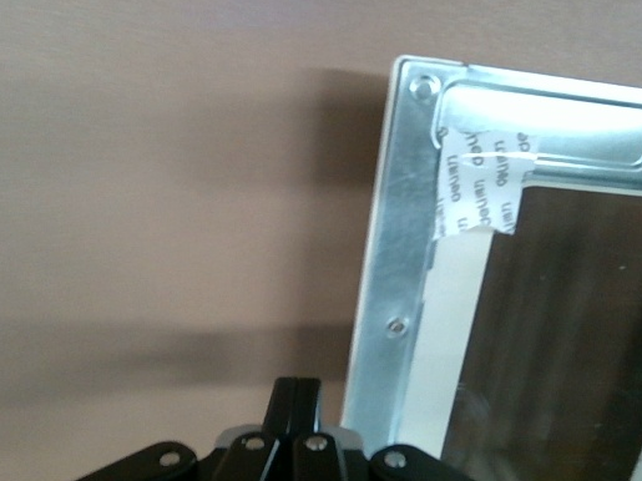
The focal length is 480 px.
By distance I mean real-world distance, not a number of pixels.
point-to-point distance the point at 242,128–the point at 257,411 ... 5 in
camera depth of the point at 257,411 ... 8 in
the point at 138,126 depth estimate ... 6 in
